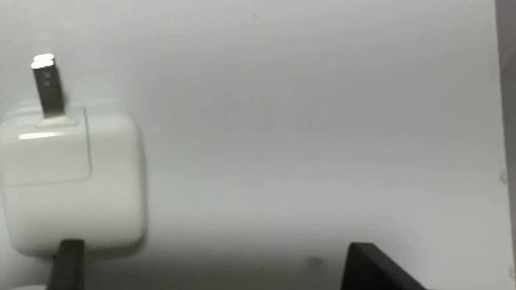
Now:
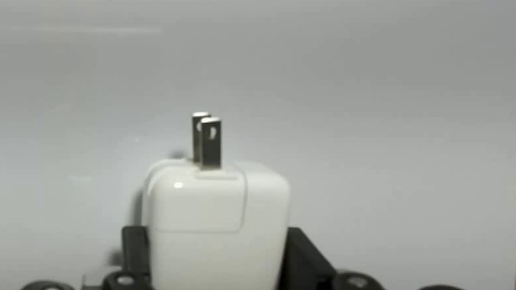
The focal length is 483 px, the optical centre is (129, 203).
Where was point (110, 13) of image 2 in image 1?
out of view
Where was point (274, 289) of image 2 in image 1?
moved
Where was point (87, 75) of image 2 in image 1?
out of view
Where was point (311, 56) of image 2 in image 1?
out of view
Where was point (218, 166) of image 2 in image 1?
moved
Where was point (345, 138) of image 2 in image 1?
out of view
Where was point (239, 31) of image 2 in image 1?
out of view
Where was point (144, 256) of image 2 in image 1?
on the gripper
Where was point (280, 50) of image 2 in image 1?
out of view
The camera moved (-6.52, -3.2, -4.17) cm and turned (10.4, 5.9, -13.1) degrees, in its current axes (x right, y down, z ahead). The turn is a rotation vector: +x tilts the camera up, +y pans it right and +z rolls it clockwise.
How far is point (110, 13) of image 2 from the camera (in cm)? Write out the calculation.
Match in image 1: out of view, so can't triangulate
Depth by eye ≈ 18.0 cm
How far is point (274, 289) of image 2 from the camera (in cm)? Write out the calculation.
Match in image 1: it moved, so can't triangulate
Depth by eye ≈ 16.1 cm
